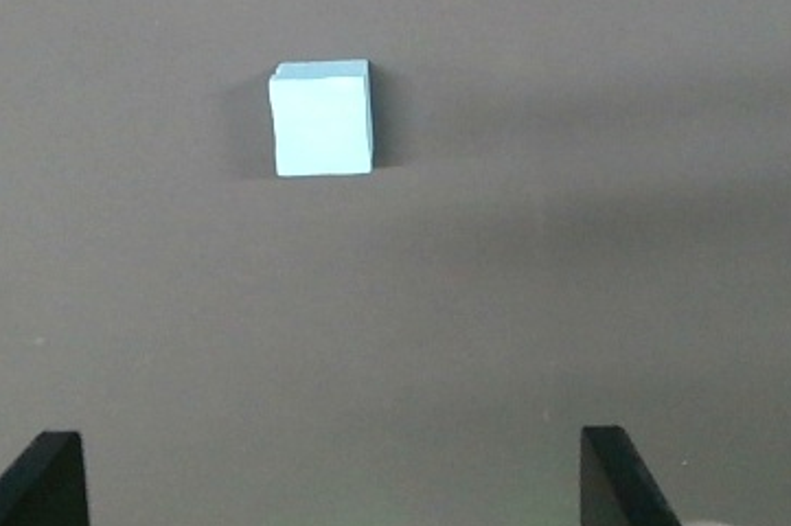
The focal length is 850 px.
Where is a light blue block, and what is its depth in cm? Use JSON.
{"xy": [323, 119], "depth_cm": 52.6}
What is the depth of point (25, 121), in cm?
59.0
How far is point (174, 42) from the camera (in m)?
0.571
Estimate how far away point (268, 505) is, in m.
0.680
